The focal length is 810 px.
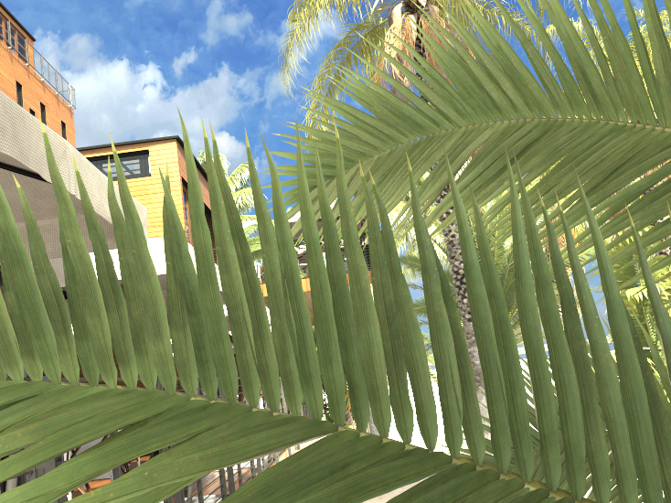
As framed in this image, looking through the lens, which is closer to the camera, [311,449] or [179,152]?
[311,449]

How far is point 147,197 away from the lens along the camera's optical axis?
19.4m

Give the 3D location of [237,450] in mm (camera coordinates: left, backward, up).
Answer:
(65, -536, -132)

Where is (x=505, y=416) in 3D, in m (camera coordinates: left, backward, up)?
(-0.12, -0.60, -0.12)

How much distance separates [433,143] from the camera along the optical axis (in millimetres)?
1728

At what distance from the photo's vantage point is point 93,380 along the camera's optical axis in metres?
0.68

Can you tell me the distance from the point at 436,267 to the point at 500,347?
0.33ft

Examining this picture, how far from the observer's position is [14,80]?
1244 inches

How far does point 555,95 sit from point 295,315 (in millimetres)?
985

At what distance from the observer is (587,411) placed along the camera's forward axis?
0.61 meters

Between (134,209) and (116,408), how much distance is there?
227mm

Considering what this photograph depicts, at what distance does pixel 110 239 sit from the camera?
422 centimetres

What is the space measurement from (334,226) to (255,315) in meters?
0.11

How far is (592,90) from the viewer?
1.43m

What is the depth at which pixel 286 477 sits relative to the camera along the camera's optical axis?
537 millimetres

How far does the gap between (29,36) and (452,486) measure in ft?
134

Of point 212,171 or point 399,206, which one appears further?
point 399,206

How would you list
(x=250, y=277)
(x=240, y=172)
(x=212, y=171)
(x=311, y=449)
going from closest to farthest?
(x=311, y=449), (x=250, y=277), (x=212, y=171), (x=240, y=172)

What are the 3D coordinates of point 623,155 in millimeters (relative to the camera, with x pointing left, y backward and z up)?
(-478, -1353, 158)

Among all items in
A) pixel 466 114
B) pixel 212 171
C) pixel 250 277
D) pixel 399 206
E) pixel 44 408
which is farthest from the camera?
pixel 399 206

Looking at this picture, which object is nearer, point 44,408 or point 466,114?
point 44,408

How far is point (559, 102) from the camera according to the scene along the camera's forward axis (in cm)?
148

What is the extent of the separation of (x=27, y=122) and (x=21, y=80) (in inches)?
1282
